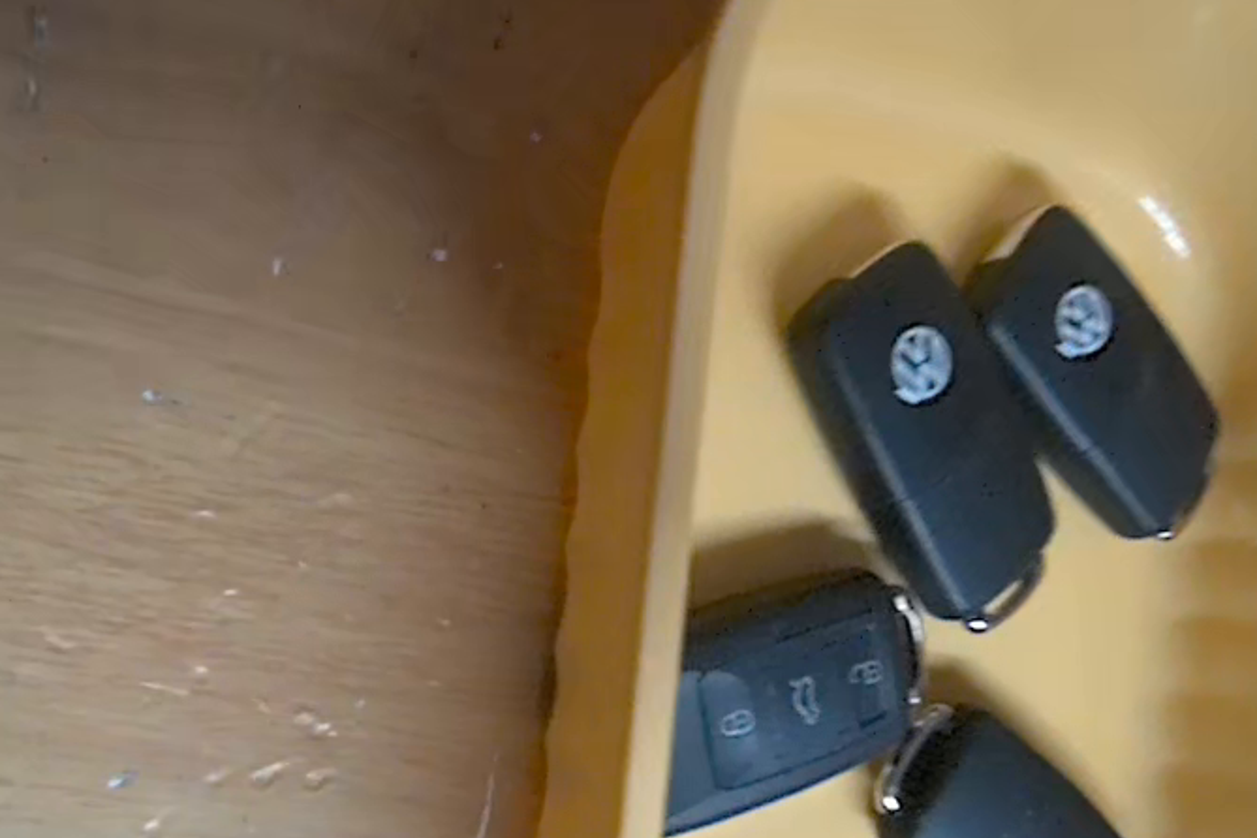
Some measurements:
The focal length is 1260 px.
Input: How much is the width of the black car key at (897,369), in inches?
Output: approx. 1.4 inches
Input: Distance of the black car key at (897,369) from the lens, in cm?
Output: approx. 23.1 centimeters
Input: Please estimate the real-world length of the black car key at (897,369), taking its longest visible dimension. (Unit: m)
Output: approx. 0.067 meters
